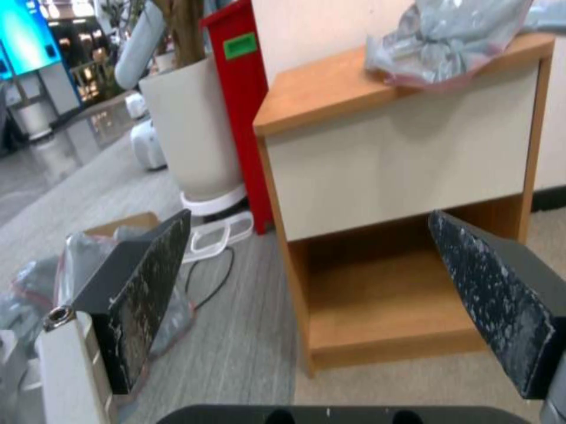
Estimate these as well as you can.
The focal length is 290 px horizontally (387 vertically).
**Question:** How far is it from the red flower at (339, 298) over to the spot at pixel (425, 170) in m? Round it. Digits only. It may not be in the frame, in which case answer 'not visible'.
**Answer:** not visible

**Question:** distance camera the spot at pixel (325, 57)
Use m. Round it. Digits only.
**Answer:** 0.70

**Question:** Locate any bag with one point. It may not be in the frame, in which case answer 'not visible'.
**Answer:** (443, 41)

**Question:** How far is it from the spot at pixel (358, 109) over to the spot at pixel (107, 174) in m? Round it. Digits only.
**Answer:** 2.49

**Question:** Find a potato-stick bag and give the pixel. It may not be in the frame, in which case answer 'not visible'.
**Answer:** not visible

